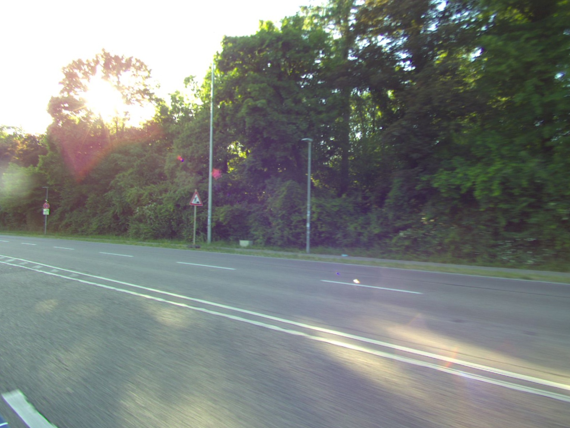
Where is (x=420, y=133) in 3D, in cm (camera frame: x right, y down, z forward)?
(543, -317, 1501)

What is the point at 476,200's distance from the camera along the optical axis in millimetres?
15995

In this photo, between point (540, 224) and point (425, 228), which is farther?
point (425, 228)

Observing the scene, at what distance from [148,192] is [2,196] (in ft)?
119

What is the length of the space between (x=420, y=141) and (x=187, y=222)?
15881mm

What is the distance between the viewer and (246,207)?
23255 mm

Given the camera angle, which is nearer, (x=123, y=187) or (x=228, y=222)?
(x=228, y=222)

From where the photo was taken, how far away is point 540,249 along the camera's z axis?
12.8m

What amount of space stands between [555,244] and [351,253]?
23.3 feet

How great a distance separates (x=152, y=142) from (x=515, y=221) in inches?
1255

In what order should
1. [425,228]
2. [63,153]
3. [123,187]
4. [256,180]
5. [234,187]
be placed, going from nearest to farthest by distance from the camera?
[425,228] → [256,180] → [234,187] → [123,187] → [63,153]

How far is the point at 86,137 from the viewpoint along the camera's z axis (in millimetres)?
34014

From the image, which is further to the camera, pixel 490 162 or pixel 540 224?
pixel 490 162

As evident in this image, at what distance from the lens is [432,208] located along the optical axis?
14942 mm

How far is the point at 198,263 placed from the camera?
12.6 meters

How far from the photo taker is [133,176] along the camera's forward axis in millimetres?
30663

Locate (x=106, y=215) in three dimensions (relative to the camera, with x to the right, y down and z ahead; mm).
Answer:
(-16512, 150, 32119)

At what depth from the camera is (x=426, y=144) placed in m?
14.9

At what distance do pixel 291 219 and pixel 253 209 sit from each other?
4833 millimetres

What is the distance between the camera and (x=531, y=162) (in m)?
12.7

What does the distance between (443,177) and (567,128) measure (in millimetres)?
4417

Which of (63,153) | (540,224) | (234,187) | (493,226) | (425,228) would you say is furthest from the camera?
(63,153)

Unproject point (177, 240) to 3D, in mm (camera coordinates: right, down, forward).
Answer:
(-7851, 1906, 25788)
